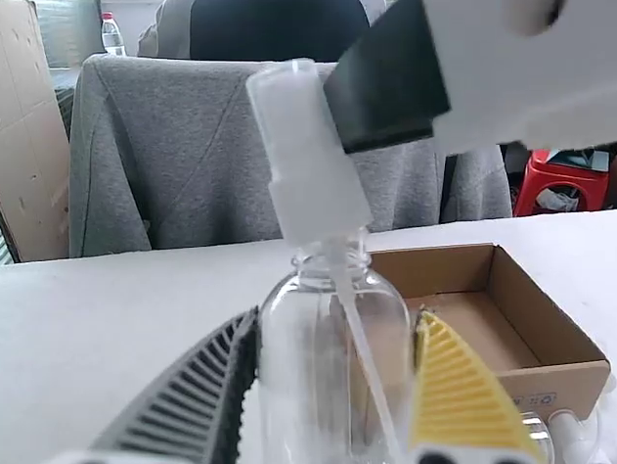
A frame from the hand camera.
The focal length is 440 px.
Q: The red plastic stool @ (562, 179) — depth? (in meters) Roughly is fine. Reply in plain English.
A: The red plastic stool @ (562, 179) lies at roughly 1.16 m from the camera.
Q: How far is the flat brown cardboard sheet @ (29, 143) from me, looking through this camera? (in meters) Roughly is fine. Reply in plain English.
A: The flat brown cardboard sheet @ (29, 143) lies at roughly 1.02 m from the camera.
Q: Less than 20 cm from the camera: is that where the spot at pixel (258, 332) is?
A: yes
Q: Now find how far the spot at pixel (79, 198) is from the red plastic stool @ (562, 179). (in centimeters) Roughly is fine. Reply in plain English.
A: A straight line from the red plastic stool @ (562, 179) to the spot at pixel (79, 198) would be 113 cm long.
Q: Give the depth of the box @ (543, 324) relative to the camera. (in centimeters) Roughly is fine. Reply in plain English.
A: The z-distance from the camera to the box @ (543, 324) is 35 cm.
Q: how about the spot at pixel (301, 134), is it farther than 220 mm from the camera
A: no
